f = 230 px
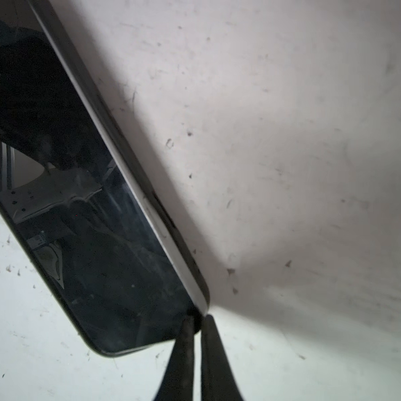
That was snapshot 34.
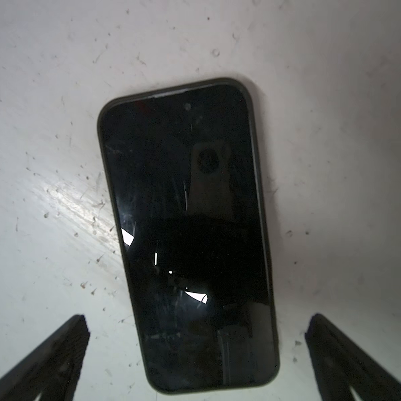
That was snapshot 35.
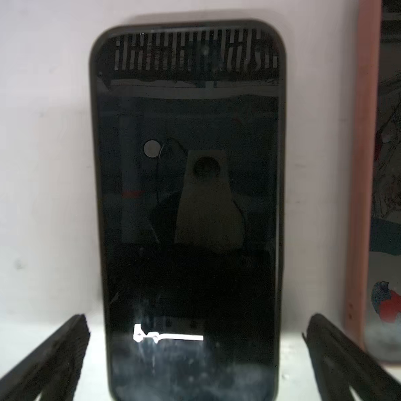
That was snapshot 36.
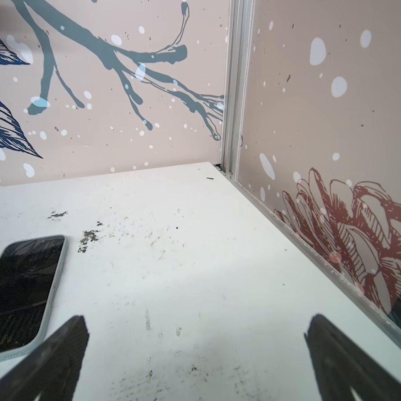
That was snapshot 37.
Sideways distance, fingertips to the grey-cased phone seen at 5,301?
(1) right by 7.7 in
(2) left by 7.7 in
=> 2
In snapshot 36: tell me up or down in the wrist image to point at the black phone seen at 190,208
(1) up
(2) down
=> 1
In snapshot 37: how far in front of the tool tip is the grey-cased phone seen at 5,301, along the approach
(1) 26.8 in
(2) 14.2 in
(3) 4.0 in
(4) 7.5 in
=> 3
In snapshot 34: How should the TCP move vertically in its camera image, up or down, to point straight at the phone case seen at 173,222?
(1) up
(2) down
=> 1
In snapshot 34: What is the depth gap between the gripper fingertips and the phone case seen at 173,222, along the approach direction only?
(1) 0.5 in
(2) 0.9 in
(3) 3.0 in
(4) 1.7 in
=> 2
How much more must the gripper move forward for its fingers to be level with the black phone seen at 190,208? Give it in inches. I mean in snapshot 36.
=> 0.9 in
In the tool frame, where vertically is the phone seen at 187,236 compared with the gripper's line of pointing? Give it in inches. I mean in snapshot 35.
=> Up by 0.7 in
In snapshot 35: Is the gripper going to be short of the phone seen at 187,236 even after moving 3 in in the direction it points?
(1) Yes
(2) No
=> 2
